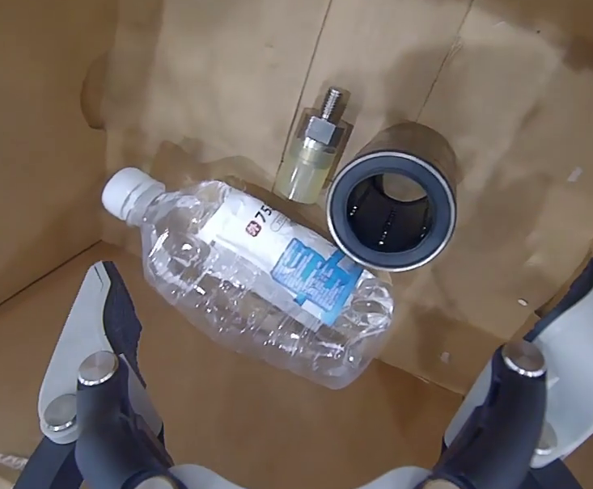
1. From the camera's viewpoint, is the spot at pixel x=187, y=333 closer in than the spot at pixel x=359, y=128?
no
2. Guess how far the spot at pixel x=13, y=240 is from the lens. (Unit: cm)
21.3
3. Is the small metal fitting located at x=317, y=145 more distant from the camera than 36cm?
no
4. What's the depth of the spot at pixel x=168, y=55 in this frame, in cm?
21.9
